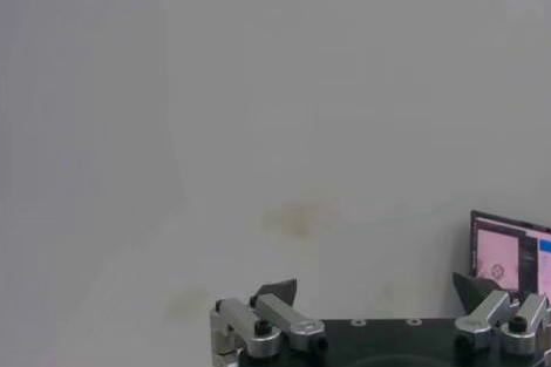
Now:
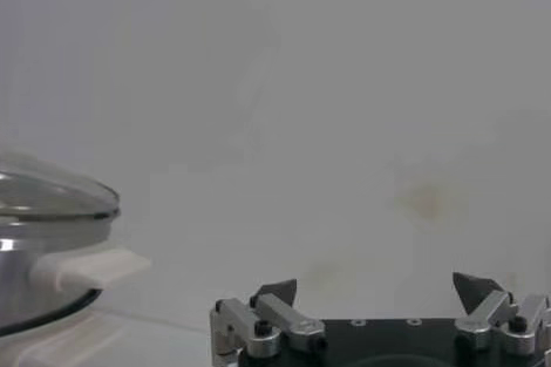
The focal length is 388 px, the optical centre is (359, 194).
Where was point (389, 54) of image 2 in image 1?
[249, 75]
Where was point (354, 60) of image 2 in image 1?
[211, 81]
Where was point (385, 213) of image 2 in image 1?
[253, 236]
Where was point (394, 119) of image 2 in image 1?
[257, 139]
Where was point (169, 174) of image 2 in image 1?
out of view
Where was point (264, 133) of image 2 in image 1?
[112, 160]
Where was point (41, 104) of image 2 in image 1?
out of view
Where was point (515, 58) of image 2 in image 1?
[376, 77]
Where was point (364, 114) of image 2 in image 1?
[224, 136]
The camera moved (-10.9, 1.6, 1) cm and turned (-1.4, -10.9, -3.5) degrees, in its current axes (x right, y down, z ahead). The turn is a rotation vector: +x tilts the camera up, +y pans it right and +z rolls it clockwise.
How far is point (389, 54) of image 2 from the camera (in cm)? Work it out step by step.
In image 1: (249, 75)
Lens distortion: small
Corrected for the turn = (249, 75) rotated by (1.4, 10.9, 3.5) degrees = (332, 64)
Shift in x = 332 - 389 = -57 px
Pixels from centre = 332 - 359 = -27 px
Depth = (focal length * move right - pixels from centre * move ahead) / shift = (388 * (-10.9) - (-27) * 1) / (-57) = (-4229.2 - (-27)) / (-57) = -4202.2 / (-57) = 73.7 cm
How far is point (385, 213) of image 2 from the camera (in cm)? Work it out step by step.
In image 1: (253, 236)
Lens distortion: small
Corrected for the turn = (253, 236) rotated by (1.4, 10.9, 3.5) degrees = (327, 221)
Shift in x = 327 - 385 = -58 px
Pixels from centre = 327 - 359 = -32 px
Depth = (focal length * move right - pixels from centre * move ahead) / shift = (388 * (-10.9) - (-32) * 1) / (-58) = (-4229.2 - (-32)) / (-58) = -4197.2 / (-58) = 72.4 cm
